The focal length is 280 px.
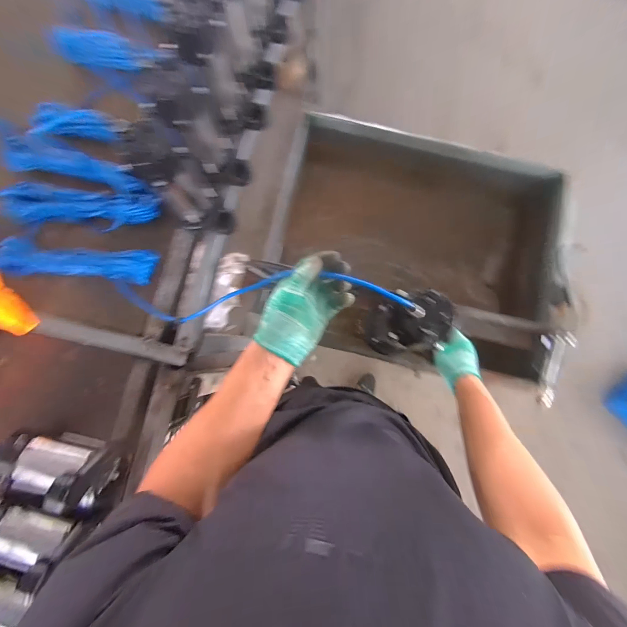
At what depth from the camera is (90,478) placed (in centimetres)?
51.4

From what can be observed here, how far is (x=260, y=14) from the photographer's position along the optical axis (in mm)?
643

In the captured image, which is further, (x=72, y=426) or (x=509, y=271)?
(x=509, y=271)

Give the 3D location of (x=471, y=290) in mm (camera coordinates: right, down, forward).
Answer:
(477, -71, 838)

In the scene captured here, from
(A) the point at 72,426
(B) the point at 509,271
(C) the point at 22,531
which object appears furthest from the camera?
(B) the point at 509,271

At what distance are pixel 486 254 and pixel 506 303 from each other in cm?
15.1

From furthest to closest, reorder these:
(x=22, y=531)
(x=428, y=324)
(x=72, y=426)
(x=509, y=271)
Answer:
1. (x=509, y=271)
2. (x=72, y=426)
3. (x=22, y=531)
4. (x=428, y=324)

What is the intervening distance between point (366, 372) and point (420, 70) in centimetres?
151.1

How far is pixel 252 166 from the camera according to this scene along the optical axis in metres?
0.682

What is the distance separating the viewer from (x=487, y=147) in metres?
1.346

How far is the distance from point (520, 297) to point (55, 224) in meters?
1.239

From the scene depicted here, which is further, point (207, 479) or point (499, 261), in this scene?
point (499, 261)

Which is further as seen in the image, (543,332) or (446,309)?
(543,332)

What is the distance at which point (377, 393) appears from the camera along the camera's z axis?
1.334m

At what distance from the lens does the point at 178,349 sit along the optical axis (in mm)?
640

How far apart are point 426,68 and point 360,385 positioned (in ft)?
5.181

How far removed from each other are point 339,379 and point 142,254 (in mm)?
1026

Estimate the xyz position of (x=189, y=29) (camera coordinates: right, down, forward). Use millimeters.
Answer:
(-233, -534, 521)

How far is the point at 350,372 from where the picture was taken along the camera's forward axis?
138.0 cm

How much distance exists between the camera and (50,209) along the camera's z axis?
66.5 cm

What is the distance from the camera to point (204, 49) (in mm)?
552

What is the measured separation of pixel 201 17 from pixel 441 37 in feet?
4.323

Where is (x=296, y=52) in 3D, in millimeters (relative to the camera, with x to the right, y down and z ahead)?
(-75, -1170, 1242)
